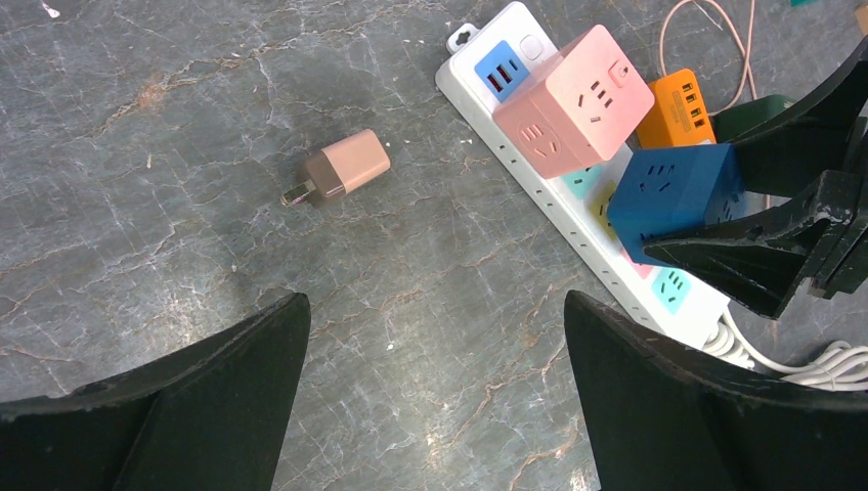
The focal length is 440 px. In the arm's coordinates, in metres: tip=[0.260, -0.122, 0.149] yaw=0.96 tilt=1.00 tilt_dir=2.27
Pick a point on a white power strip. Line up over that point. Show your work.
White power strip: at (670, 302)
Spot straight below the gripper: (353, 291)
Gap right in the picture ≈ 0.244 m
Gap up in the picture ≈ -0.012 m
Picture right, in the arm's axes = (cos(yaw), sin(yaw)) = (cos(0.96), sin(0.96)) = (0.574, 0.819)
Picture up, in the arm's axes = (-sin(yaw), cos(yaw)) = (-0.819, 0.574)
Move = gap right × picture right + gap up × picture up = 0.244 × (0.574, 0.819) + (-0.012) × (-0.819, 0.574) = (0.150, 0.193) m
New position = tip + move = (0.260, -0.122) + (0.150, 0.193) = (0.410, 0.071) m
Length of the move = √(0.150² + 0.193²) = 0.244 m
Lined up to begin with (within 0.02 m)? 0.244 ≥ 0.02, so no
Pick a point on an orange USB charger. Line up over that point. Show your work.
Orange USB charger: at (677, 123)
Spot straight below the gripper: (353, 291)
Gap right in the picture ≈ 0.253 m
Gap up in the picture ≈ 0.131 m
Picture right, in the arm's axes = (cos(yaw), sin(yaw)) = (cos(0.96), sin(0.96)) = (0.574, 0.819)
Picture up, in the arm's axes = (-sin(yaw), cos(yaw)) = (-0.819, 0.574)
Move = gap right × picture right + gap up × picture up = 0.253 × (0.574, 0.819) + 0.131 × (-0.819, 0.574) = (0.038, 0.282) m
New position = tip + move = (0.260, -0.122) + (0.038, 0.282) = (0.298, 0.160) m
Length of the move = √(0.038² + 0.282²) = 0.285 m
Lined up to begin with (within 0.02 m)? 0.285 ≥ 0.02, so no
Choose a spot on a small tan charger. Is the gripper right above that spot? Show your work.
Small tan charger: at (342, 168)
Spot straight below the gripper: (353, 291)
Gap right in the picture ≈ -0.015 m
Gap up in the picture ≈ 0.067 m
Picture right, in the arm's axes = (cos(yaw), sin(yaw)) = (cos(0.96), sin(0.96)) = (0.574, 0.819)
Picture up, in the arm's axes = (-sin(yaw), cos(yaw)) = (-0.819, 0.574)
Move = gap right × picture right + gap up × picture up = -0.015 × (0.574, 0.819) + 0.067 × (-0.819, 0.574) = (-0.063, 0.026) m
New position = tip + move = (0.260, -0.122) + (-0.063, 0.026) = (0.197, -0.096) m
Length of the move = √((-0.063)² + 0.026²) = 0.068 m
Lined up (within 0.02 m)? 0.068 ≥ 0.02, so no
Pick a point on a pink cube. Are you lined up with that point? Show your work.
Pink cube: at (570, 115)
Spot straight below the gripper: (353, 291)
Gap right in the picture ≈ 0.099 m
Gap up in the picture ≈ 0.095 m
Picture right, in the arm's axes = (cos(yaw), sin(yaw)) = (cos(0.96), sin(0.96)) = (0.574, 0.819)
Picture up, in the arm's axes = (-sin(yaw), cos(yaw)) = (-0.819, 0.574)
Move = gap right × picture right + gap up × picture up = 0.099 × (0.574, 0.819) + 0.095 × (-0.819, 0.574) = (-0.021, 0.136) m
New position = tip + move = (0.260, -0.122) + (-0.021, 0.136) = (0.239, 0.014) m
Length of the move = √((-0.021)² + 0.136²) = 0.138 m
Lined up (within 0.02 m)? 0.138 ≥ 0.02, so no
